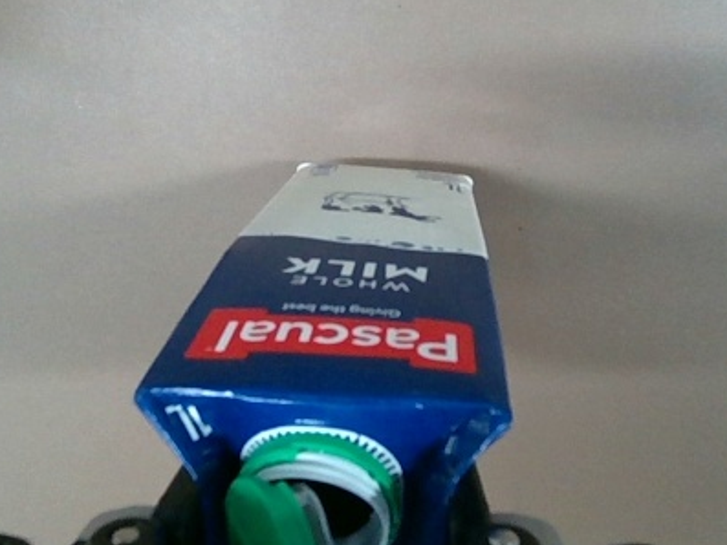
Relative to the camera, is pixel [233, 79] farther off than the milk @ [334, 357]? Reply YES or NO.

YES

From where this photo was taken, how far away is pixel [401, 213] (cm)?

~22.5 centimeters

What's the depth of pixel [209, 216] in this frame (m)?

~0.349 meters

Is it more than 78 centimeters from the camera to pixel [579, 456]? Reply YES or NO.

NO

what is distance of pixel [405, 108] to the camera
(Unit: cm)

~32.6 centimeters

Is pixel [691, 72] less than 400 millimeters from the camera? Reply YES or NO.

YES

